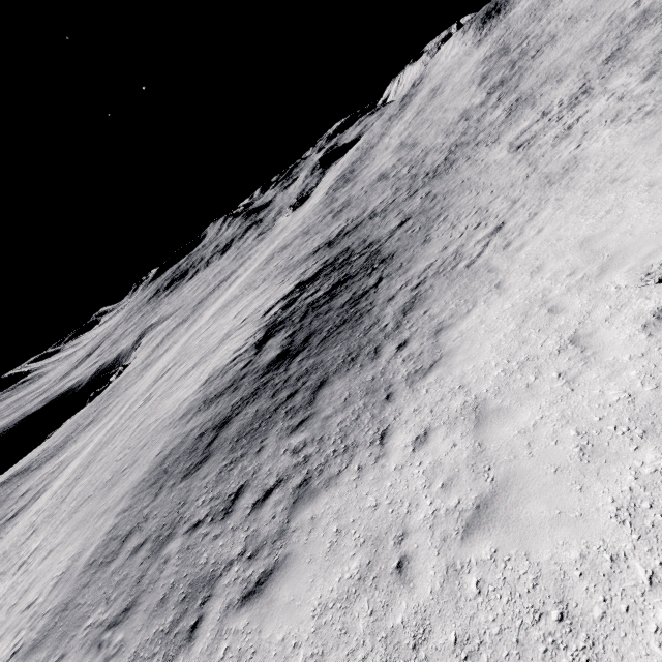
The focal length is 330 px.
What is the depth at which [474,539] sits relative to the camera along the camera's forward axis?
4309 millimetres

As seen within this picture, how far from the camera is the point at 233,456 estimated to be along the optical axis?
10.1 metres

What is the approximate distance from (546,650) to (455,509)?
1.82 meters

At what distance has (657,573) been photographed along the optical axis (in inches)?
116

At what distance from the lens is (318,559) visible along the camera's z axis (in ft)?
18.3

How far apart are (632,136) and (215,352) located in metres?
22.1

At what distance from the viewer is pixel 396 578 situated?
455 centimetres

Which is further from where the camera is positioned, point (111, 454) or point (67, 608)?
point (111, 454)

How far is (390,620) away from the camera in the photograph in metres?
4.17

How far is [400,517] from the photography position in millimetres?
5316

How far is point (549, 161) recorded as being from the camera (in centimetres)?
1531

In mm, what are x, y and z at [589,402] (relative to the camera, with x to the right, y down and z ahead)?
(3716, 1035, 4766)

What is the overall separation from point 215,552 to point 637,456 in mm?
7637

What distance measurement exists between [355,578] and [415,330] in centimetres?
715

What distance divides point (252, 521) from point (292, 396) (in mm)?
4460

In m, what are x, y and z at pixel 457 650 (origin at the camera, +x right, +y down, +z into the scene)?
(1.34, 3.36, 3.49)

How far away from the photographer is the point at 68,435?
52719mm

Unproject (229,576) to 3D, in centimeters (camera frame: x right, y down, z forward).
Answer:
(-198, 477, 642)

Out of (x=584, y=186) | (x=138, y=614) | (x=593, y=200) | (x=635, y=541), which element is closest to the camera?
(x=635, y=541)

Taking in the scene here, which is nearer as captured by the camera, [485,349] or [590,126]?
[485,349]

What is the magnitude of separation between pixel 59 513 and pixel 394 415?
20.6m

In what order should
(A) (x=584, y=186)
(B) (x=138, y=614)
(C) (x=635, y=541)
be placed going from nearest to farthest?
(C) (x=635, y=541), (B) (x=138, y=614), (A) (x=584, y=186)
